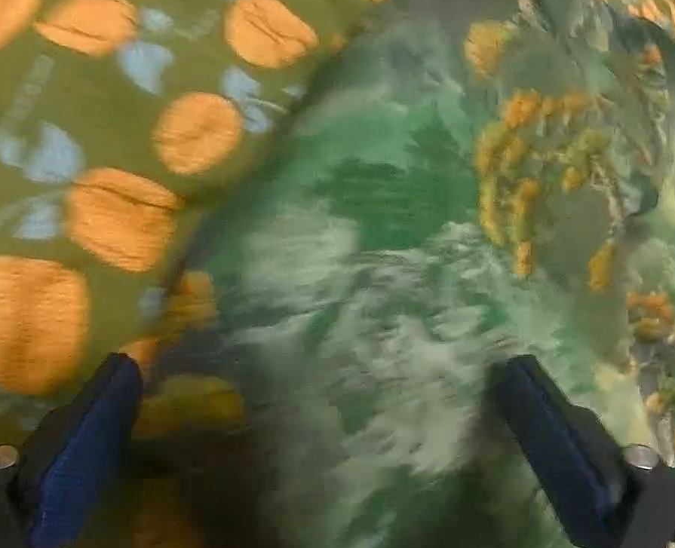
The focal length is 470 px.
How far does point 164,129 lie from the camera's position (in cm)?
13.6

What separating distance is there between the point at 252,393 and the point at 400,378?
1.40 inches

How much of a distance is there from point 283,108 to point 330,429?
10.6cm

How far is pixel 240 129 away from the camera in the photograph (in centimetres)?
14.5

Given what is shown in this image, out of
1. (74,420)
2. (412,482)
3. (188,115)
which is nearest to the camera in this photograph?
(74,420)

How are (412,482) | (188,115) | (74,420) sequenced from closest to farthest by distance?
1. (74,420)
2. (412,482)
3. (188,115)

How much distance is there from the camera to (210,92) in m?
0.14

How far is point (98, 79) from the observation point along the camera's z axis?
5.16 inches

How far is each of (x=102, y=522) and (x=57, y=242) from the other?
0.08 m

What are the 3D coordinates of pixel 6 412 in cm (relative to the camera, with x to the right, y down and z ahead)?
(-9.0, 4.1, 10.1)

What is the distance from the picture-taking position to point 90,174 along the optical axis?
0.409ft

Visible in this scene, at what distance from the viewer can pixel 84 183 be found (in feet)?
0.40

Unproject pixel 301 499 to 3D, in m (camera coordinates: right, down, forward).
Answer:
(-0.008, 0.053, 0.099)

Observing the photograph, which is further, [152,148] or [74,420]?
[152,148]

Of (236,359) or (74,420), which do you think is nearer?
(74,420)

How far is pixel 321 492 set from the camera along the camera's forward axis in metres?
0.10

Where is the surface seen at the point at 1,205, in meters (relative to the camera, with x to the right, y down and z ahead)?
(-0.100, -0.018, 0.111)

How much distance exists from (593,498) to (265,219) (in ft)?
0.33

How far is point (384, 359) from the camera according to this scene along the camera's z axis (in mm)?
112

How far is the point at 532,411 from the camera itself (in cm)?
9.7

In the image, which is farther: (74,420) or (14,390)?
(14,390)

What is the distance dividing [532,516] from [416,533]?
3.4 cm

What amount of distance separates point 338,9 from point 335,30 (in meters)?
0.01
